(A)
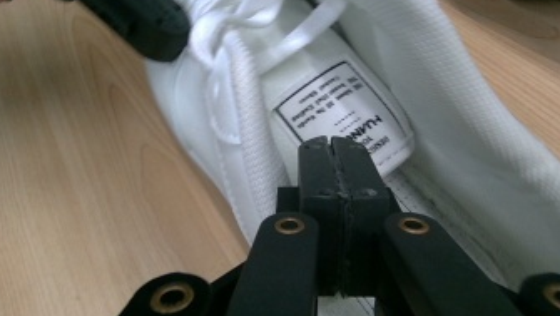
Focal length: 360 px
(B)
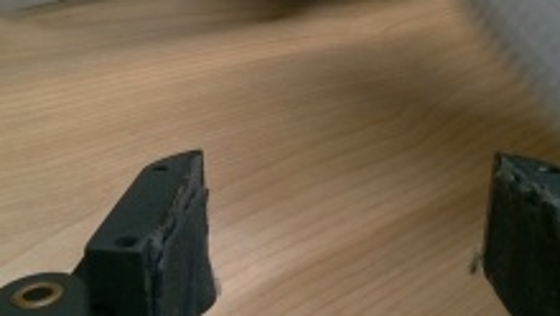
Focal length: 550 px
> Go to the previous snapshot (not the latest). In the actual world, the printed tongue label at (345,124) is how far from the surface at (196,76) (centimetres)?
roughly 6.3 centimeters
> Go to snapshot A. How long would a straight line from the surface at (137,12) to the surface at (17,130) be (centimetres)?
roughly 16.5 centimeters
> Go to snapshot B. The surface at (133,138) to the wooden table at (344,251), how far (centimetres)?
roughly 9.7 centimeters
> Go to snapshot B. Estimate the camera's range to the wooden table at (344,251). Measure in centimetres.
roughly 22.6 centimeters
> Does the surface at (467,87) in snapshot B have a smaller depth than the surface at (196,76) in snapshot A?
no
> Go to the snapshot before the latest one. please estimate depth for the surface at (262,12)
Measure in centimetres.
roughly 13.8 centimeters
